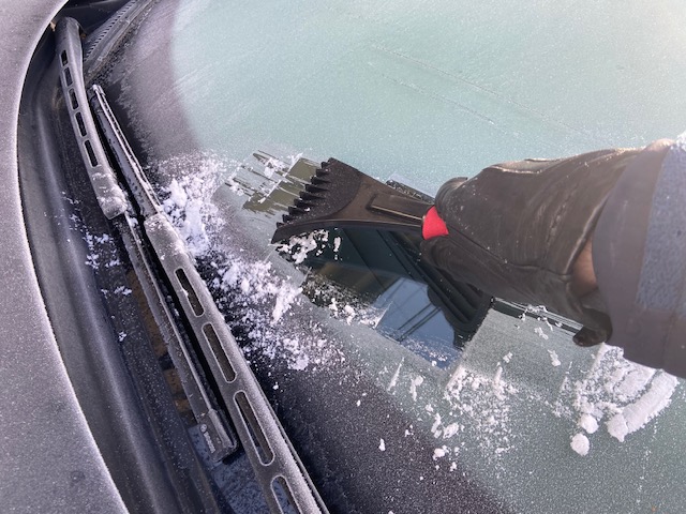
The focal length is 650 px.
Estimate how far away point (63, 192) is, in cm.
61.8
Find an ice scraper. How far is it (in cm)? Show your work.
Location: (357, 206)
Edges: (295, 201), (436, 212)
Size in pixels = √((436 − 295)² + (212 − 201)²) = 141 px
True size ≈ 13.9 cm
Depth = focal length × true size / size in pixels = 650 × 13.9 / 141 = 64.1 cm
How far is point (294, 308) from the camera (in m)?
0.57
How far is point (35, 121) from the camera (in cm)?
66.4
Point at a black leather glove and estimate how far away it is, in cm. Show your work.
Location: (528, 231)
Edges: (421, 246), (595, 223)
Size in pixels = √((595 − 421)² + (246 − 223)²) = 176 px
True size ≈ 13.1 cm
Depth = focal length × true size / size in pixels = 650 × 13.1 / 176 = 48.4 cm
